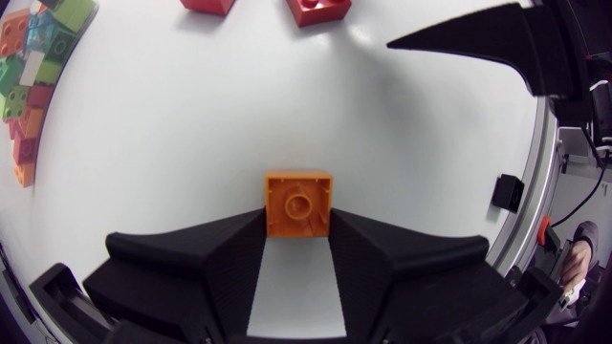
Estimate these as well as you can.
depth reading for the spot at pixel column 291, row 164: 12.3 cm
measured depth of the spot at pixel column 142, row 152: 11.3 cm
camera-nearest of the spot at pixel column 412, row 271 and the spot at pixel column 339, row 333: The spot at pixel column 412, row 271
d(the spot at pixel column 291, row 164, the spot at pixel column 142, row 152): 9.7 cm
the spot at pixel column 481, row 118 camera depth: 13.4 cm
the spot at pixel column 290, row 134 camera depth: 12.1 cm
